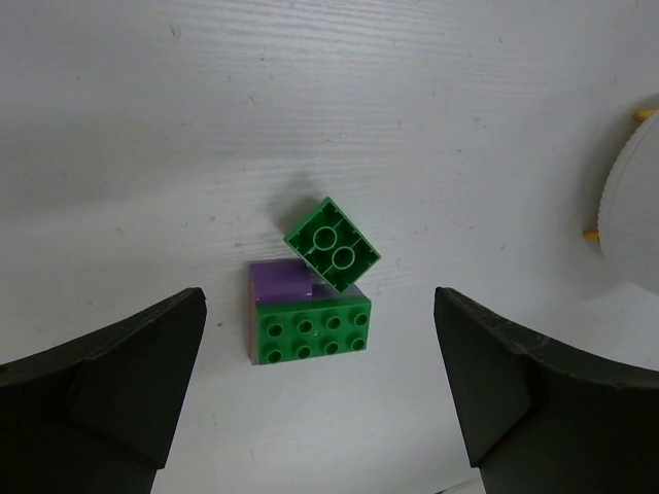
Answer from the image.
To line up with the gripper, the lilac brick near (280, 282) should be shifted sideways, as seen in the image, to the right.
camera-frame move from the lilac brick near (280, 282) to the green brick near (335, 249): 2.9 centimeters to the right, 1.8 centimeters up and 0.5 centimeters back
